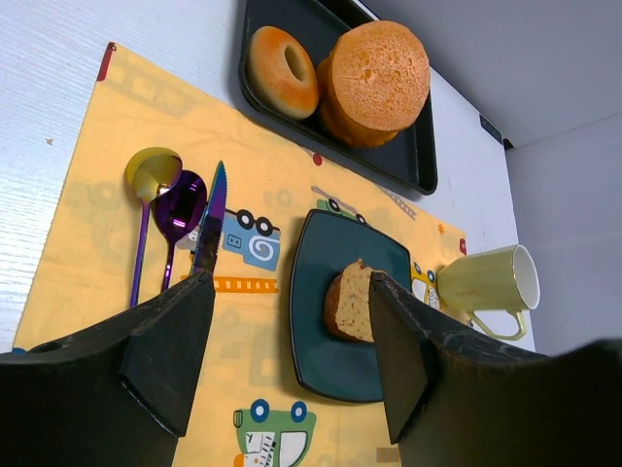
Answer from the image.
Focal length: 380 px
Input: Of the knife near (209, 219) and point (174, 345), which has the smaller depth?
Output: Looking at the knife near (209, 219) and point (174, 345), what sits nearer the lens is point (174, 345).
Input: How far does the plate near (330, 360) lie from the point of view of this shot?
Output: Relative to the camera, the plate near (330, 360) sits at a depth of 35.9 centimeters.
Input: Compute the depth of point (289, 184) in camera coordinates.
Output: The estimated depth of point (289, 184) from the camera is 39.6 centimeters.
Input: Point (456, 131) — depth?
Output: The range from the camera to point (456, 131) is 71.0 centimeters.
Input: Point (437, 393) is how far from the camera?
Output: The distance between the lens and point (437, 393) is 7.3 centimeters.
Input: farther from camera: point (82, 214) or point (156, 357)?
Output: Of point (82, 214) and point (156, 357), the one with the larger depth is point (82, 214).
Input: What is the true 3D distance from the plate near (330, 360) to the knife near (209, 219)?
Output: The real-world distance between the plate near (330, 360) and the knife near (209, 219) is approximately 17.2 centimeters.
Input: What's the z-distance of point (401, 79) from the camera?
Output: The camera sees point (401, 79) at a depth of 39.0 centimeters.
